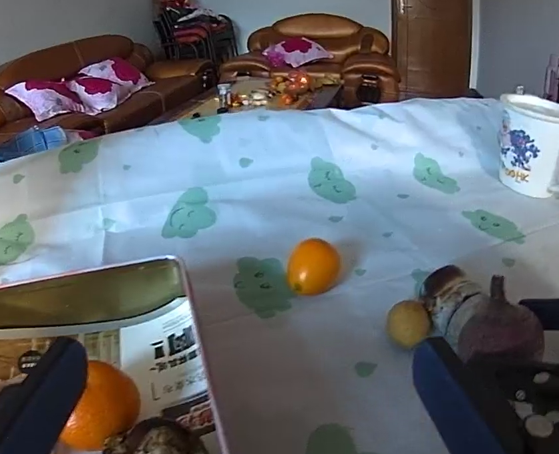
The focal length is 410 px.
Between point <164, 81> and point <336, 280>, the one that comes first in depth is point <336, 280>.
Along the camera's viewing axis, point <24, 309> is two hundred twenty-three millimetres out.
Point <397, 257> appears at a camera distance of three hundred six millimetres.
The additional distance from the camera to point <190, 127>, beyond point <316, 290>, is one hundred forty-eight millimetres.
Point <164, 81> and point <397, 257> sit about three thousand one hundred sixty-nine millimetres from each other.
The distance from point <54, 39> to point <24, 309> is three thousand three hundred sixty-one millimetres.
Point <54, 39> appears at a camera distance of two thousand six hundred ninety-one millimetres.
